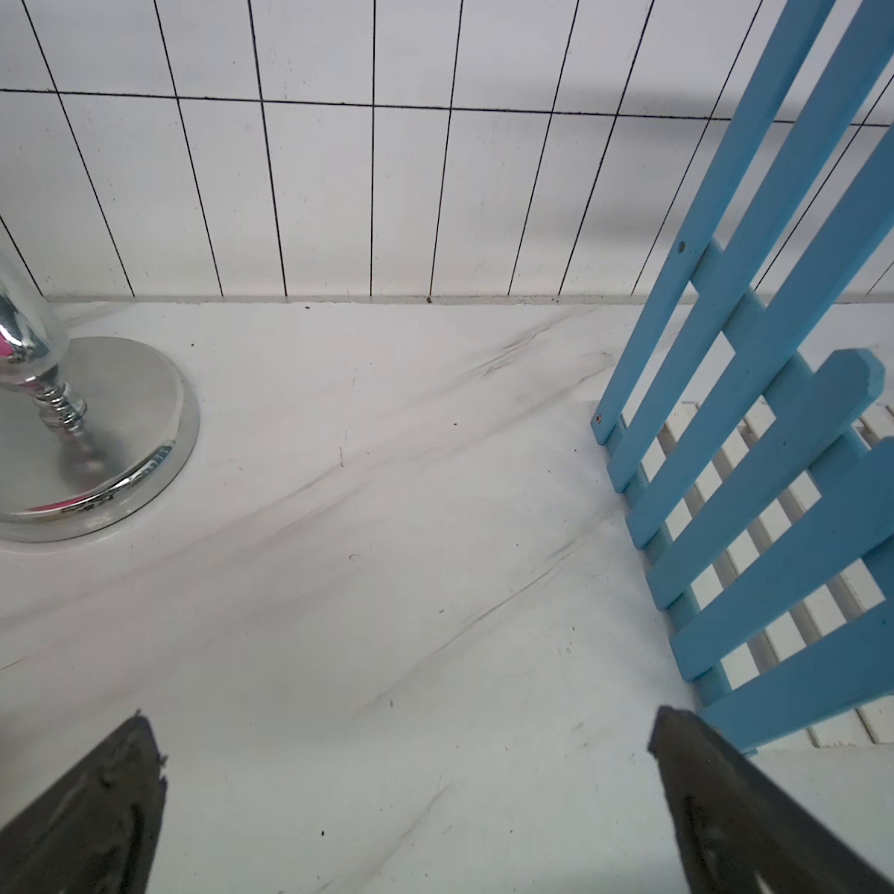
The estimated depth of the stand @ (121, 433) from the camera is 30.9 cm.
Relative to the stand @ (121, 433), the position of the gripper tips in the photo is lower.
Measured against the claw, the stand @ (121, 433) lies left.
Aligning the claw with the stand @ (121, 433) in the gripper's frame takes 16.9 cm to the left and 4.4 cm down.
